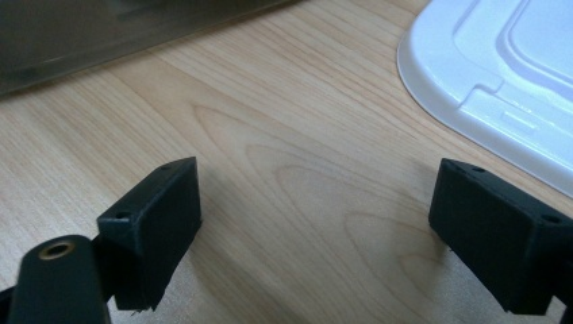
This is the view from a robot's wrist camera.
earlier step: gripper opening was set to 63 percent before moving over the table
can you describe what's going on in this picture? two black gripper fingers are held open over a light wood-grain surface, with nothing between them. a white plastic item with rounded corners sits at the upper right, and a dark, shiny object runs along the upper left.
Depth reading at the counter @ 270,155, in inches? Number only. 4.4
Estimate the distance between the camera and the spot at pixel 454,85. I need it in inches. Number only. 4.5
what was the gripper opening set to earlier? it was set to 63 percent.
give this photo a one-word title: tabletop
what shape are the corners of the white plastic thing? smooth and rounded
